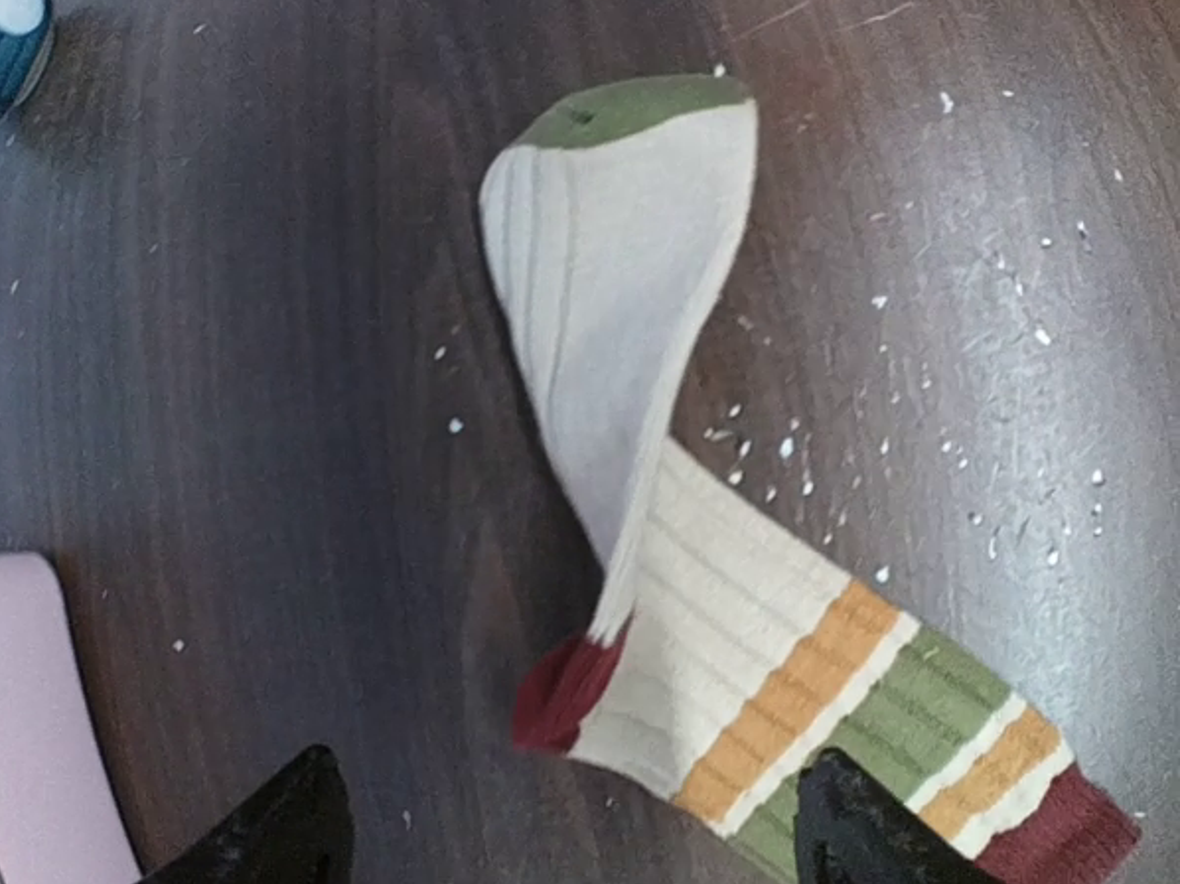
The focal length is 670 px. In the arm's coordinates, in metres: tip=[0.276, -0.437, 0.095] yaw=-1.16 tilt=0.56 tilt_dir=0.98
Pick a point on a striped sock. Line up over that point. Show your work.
Striped sock: pixel (735, 654)
Spot straight below the gripper: (667, 660)
Error right in the image ≈ 0.018 m
Error up in the image ≈ 0.003 m
Image right, in the arm's axes = (cos(yaw), sin(yaw)) = (cos(-1.16), sin(-1.16)) = (0.399, -0.917)
Image up, in the arm's axes = (-sin(yaw), cos(yaw)) = (0.917, 0.399)
Move = error right × image right + error up × image up = 0.018 × (0.399, -0.917) + 0.003 × (0.917, 0.399) = (0.010, -0.015) m
New position = tip + move = (0.276, -0.437) + (0.010, -0.015) = (0.286, -0.452) m
Distance to move = √(0.010² + (-0.015)²) = 0.018 m
Lined up already (within 0.02 m)? 0.018 < 0.02, so yes
